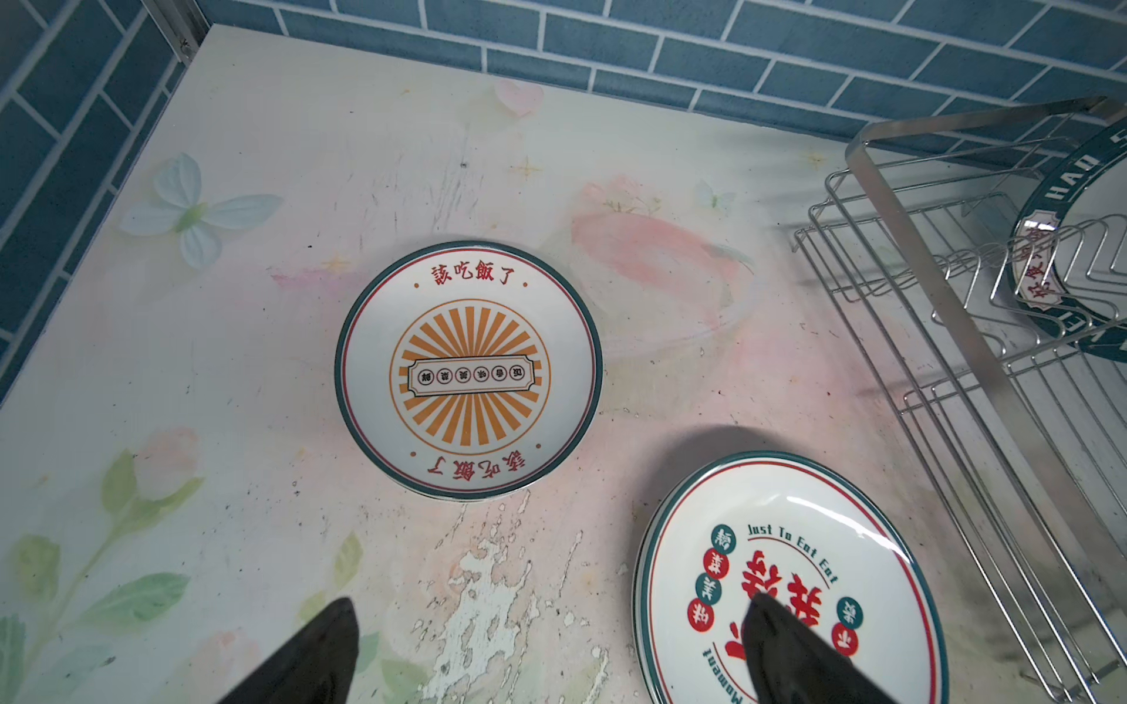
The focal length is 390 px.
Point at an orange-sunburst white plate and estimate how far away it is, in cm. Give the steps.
Location: (467, 348)
Edge pixels: (351, 432), (586, 307)
Span in the image = √((586 − 351)² + (432 − 307)²) = 266 px
True span ≈ 18.0 cm
Distance = focal length × true span / span in the image = 390 × 18.0 / 266 = 26.4 cm
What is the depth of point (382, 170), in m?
0.371
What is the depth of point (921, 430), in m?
0.348
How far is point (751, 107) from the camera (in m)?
0.473
